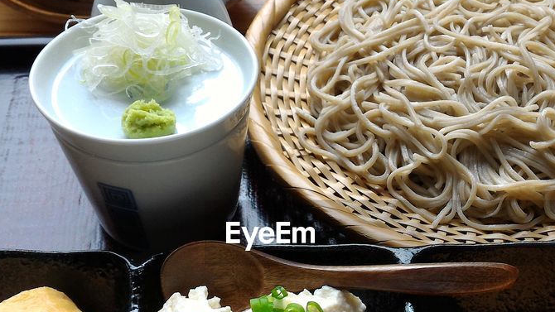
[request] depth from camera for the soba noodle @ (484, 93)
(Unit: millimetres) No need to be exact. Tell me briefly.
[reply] Depth: 385 millimeters.
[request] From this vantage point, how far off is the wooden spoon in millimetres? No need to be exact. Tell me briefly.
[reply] Maybe 296 millimeters.
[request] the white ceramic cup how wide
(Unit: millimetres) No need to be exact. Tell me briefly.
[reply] 85 millimeters, roughly.
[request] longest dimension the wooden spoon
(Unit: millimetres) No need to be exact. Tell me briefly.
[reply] It's 120 millimeters long.
